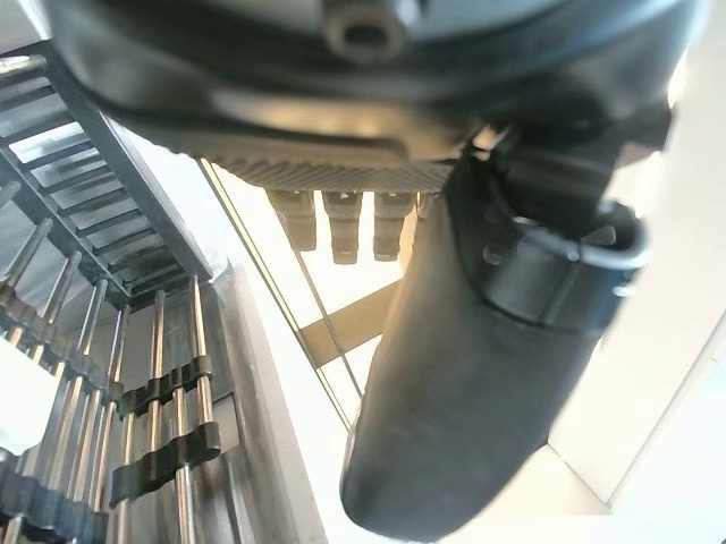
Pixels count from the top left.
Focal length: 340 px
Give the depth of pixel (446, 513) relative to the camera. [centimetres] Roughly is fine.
Roughly 7 centimetres.
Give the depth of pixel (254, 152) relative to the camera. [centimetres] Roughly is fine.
Roughly 6 centimetres.
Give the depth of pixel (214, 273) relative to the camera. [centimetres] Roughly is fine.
Roughly 32 centimetres.
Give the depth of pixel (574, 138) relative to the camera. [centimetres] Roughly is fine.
Roughly 5 centimetres.
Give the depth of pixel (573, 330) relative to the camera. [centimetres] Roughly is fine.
Roughly 5 centimetres.
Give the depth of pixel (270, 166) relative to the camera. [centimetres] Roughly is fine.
Roughly 7 centimetres.
